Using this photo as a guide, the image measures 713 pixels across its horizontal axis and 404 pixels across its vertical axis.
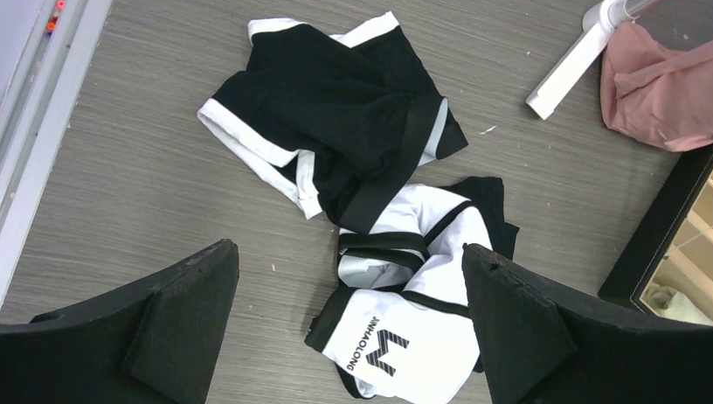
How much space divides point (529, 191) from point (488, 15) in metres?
0.23

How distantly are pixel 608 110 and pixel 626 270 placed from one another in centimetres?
19.7

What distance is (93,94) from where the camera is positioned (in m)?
0.36

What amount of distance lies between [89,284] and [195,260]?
0.973ft

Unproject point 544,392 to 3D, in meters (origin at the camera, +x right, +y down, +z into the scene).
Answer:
(0.043, 0.043, 0.085)

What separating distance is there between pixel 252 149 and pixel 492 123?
278 millimetres

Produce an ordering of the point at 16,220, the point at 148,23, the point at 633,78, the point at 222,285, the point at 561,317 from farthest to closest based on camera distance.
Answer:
the point at 633,78, the point at 148,23, the point at 16,220, the point at 222,285, the point at 561,317

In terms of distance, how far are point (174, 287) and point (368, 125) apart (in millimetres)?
284

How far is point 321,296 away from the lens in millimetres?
379

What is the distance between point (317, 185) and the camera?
14.36 inches

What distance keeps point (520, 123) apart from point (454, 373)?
0.30 m

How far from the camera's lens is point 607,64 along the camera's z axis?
1.542 ft

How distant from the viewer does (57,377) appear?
0.194ft

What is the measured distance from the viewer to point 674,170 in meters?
0.48

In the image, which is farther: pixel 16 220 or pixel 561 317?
pixel 16 220

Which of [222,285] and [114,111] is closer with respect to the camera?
[222,285]

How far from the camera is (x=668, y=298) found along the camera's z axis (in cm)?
41.4

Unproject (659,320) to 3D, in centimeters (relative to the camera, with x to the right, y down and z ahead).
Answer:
(5.8, 2.3, 7.2)

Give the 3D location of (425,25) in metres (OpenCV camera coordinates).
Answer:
(0.082, -0.210, 0.450)

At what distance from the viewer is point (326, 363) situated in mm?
370

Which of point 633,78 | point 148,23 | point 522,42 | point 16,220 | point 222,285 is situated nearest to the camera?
point 222,285

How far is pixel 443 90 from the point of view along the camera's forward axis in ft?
1.45

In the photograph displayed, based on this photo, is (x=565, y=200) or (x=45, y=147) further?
(x=565, y=200)
